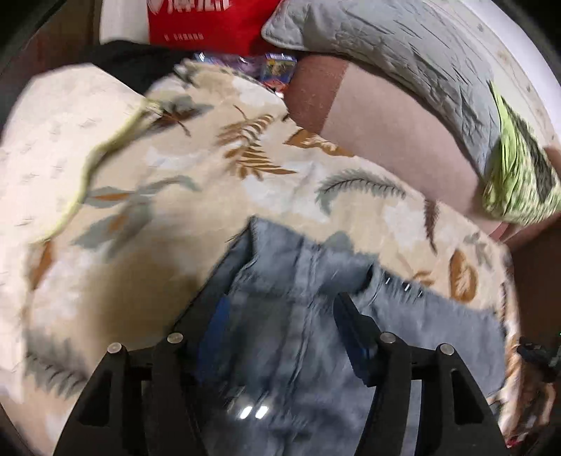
camera distance difference pixel (440, 308) vs pixel (157, 282) (centimeters) = 10.4
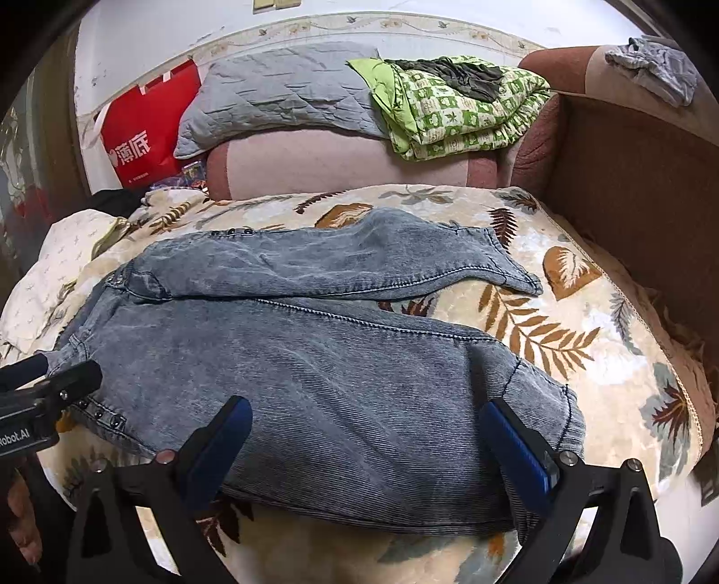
camera distance difference pixel (552, 192) vs pixel (242, 467) (centimeters) = 41.8
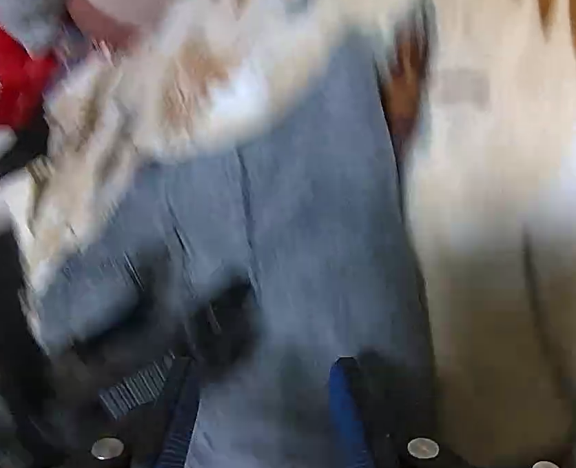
camera distance difference pixel (419, 153) vs pixel (139, 442) (centimeters) = 10.3
